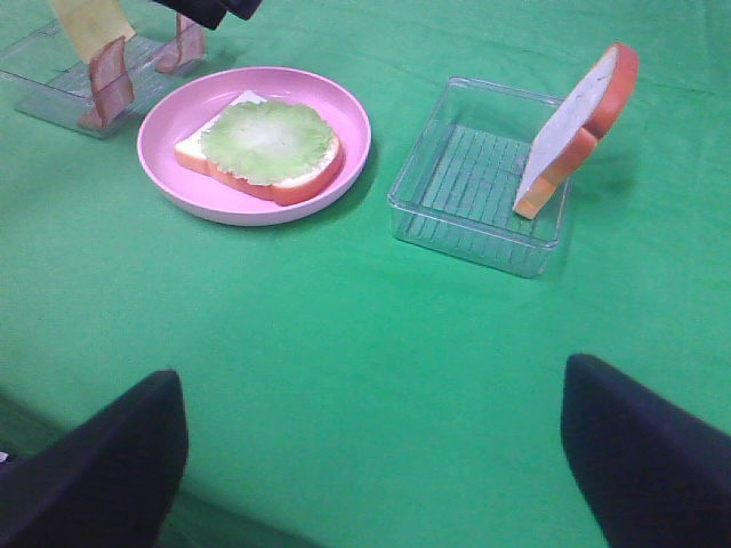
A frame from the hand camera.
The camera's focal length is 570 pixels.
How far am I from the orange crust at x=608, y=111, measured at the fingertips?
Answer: Distance is 362 mm.
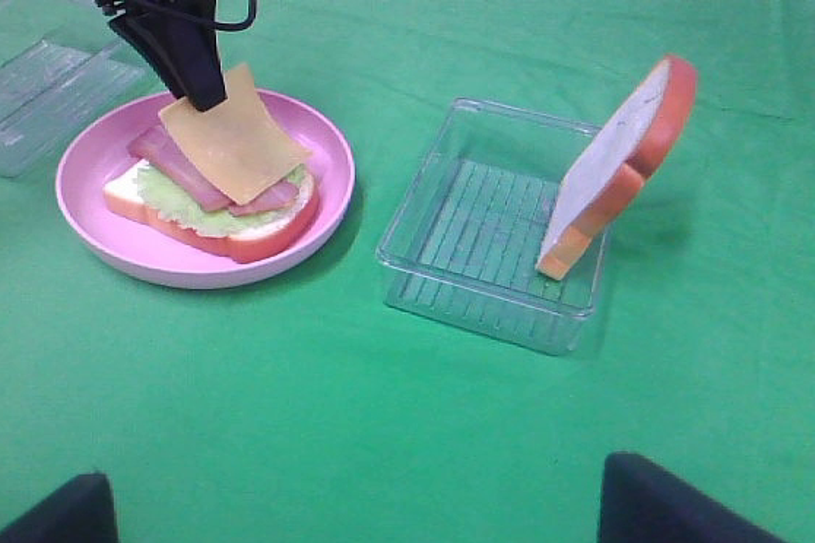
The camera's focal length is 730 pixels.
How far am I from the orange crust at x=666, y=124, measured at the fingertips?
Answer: Distance is 368 mm.
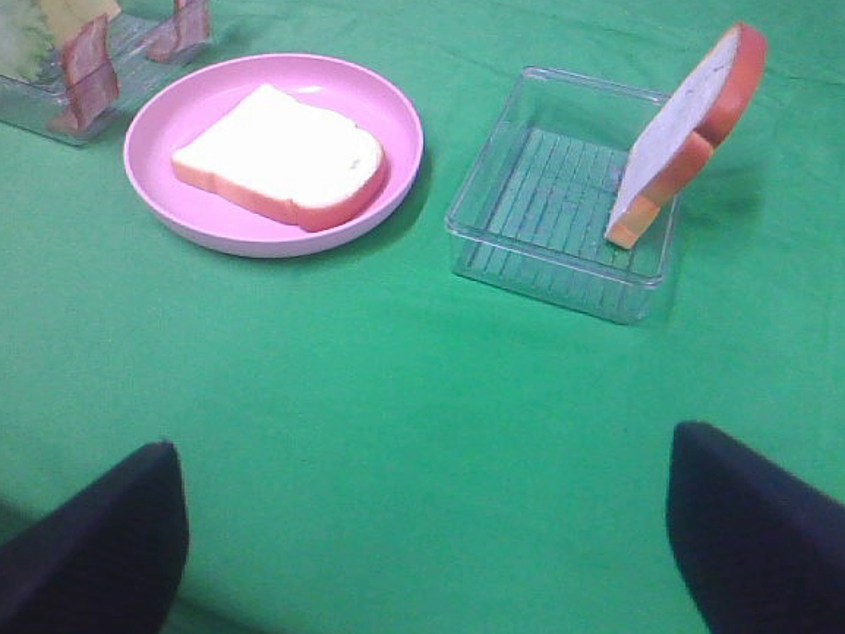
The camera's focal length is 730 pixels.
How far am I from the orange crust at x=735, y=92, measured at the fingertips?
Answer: Distance is 367 mm.
